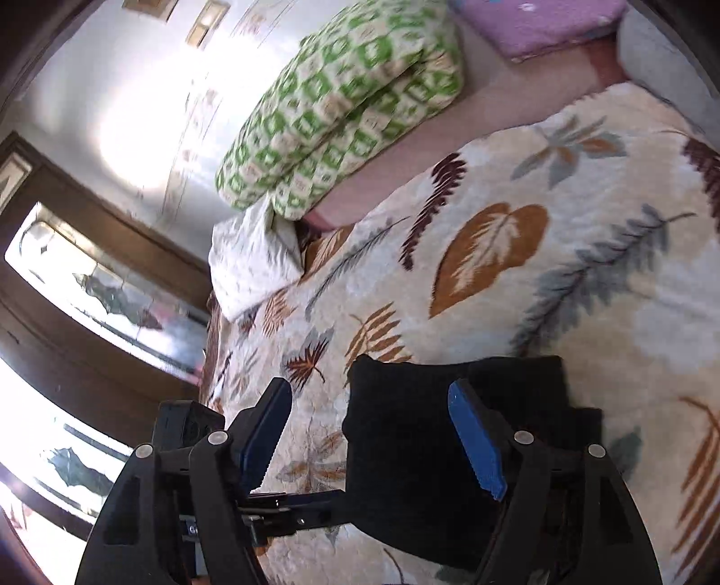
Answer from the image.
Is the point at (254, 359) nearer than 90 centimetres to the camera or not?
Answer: yes
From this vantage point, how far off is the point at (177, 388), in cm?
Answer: 103.1 centimetres
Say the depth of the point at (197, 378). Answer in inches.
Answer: 44.5 inches
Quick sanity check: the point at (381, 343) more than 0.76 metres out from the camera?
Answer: no
